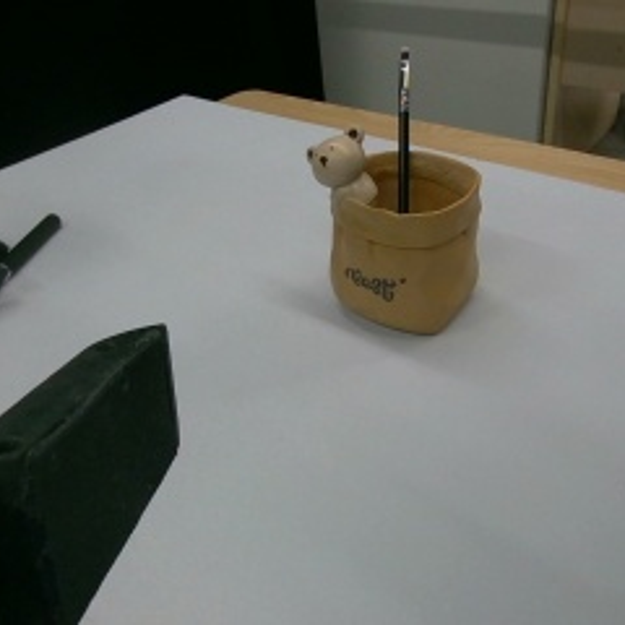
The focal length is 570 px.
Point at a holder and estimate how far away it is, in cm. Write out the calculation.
Pixel: (404, 253)
Opposite edges: (334, 239), (475, 245)
Apparent span = √((475 - 334)² + (245 - 239)²) = 141 px
Physical span ≈ 7.4 cm
Distance = focal length × physical span / apparent span = 570 × 7.4 / 141 = 29.9 cm
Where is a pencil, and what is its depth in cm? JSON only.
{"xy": [404, 123], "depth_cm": 31.6}
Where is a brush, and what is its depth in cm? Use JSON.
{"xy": [19, 253], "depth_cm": 40.7}
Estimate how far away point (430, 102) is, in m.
1.631
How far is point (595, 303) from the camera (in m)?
0.323
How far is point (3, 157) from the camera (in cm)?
112.8
